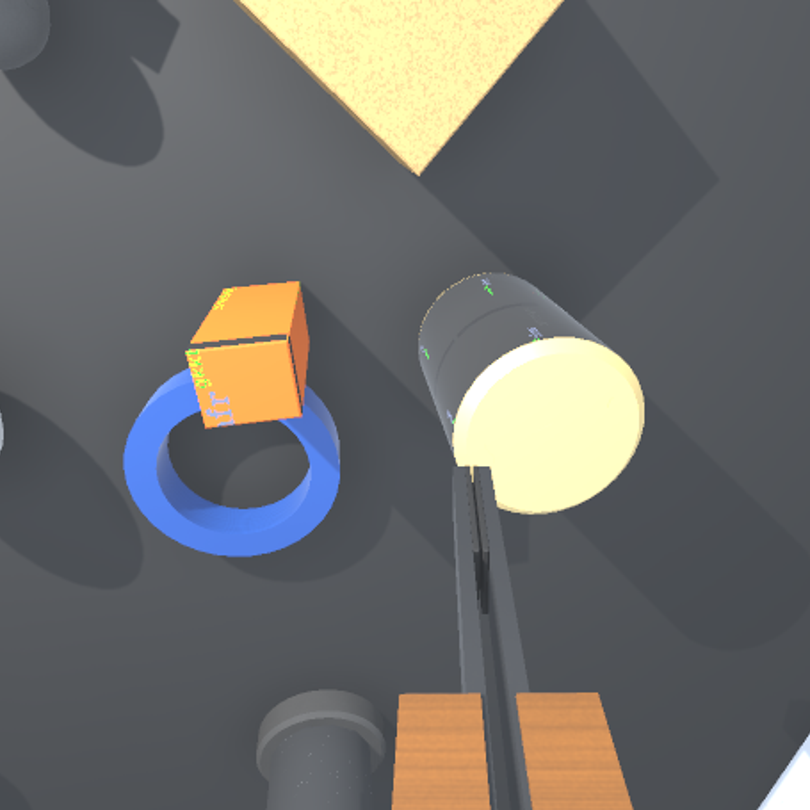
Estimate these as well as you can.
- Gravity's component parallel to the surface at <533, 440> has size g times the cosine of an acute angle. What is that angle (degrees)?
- 90°
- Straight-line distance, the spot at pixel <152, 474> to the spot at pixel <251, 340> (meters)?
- 0.126 m
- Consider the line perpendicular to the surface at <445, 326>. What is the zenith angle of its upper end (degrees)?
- 90°
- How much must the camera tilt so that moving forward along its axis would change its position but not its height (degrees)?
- 65°
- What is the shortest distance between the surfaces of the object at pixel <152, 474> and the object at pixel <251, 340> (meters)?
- 0.006 m
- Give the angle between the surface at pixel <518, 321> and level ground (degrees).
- 90°
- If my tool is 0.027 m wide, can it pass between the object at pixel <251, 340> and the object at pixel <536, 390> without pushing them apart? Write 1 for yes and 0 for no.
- 1
